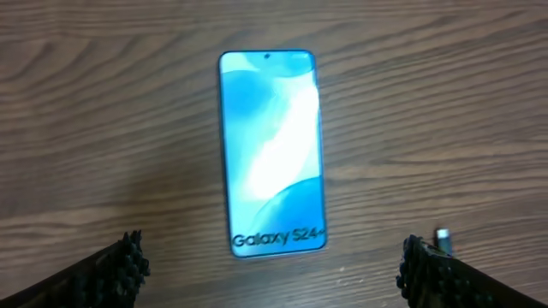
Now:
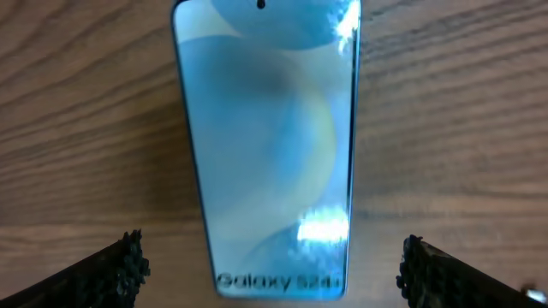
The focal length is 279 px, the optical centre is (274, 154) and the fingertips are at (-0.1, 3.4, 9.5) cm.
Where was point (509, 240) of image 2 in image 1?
[418, 193]
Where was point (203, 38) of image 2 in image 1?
[236, 71]
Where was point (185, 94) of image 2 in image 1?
[222, 103]
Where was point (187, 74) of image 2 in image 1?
[225, 90]
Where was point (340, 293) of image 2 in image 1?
[323, 239]
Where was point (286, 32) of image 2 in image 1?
[280, 69]
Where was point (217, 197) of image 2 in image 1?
[237, 173]
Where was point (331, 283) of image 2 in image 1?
[317, 232]
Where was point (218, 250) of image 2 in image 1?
[235, 213]
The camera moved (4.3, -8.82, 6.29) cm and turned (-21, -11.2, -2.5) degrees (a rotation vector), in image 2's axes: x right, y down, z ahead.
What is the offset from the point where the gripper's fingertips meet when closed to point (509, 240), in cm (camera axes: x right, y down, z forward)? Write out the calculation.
Same point in image 1: (418, 193)
Lens distortion: small
Corrected for the turn = (418, 193) rotated by (21, 11.2, 2.5) degrees = (499, 96)
Parallax in y = 96 − 240 = -144 px
Pixels from centre = 96 − 154 = -58 px
Depth = (focal length × move down − pixels from centre × move ahead) / parallax = (279 × (-8.82) − (-58) × 6.29) / (-144) = (-2460.78 − (-364.82)) / (-144) = -2095.96 / (-144) = 14.6 cm
Right of the camera ≈ 12.5 cm
Down from the camera ≈ 4.6 cm
From the fingertips = (right, down, depth) − fingertips = (12.5, 4.6, 14.6) − (-0.1, 3.4, 9.5) = (12.6, 1.2, 5.1) cm
Between the fingers? no
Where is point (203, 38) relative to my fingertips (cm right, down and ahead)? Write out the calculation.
Same point in image 1: (236, 71)
Lens distortion: small
Corrected for the turn = (236, 71) rotated by (21, 11.2, 2.5) degrees = (296, -60)
Parallax in y = -60 − 38 = -98 px
Pixels from centre = -60 − 154 = -214 px
Depth = (focal length × move down − pixels from centre × move ahead) / parallax = (279 × (-8.82) − (-214) × 6.29) / (-98) = (-2460.78 − (-1346.06)) / (-98) = -1114.72 / (-98) = 11.4 cm
Right of the camera = (x − centre x) × depth / focal length = (203 − 274) × 11.4 / 279 = -2.9 cm
Down from the camera = (y − centre y) × depth / focal length = (38 − 154) × 11.4 / 279 = -4.7 cm
From the fingertips = (right, down, depth) − fingertips = (-2.9, -4.7, 11.4) − (-0.1, 3.4, 9.5) = (-2.8, -8.1, 1.9) cm
Between the fingers? no
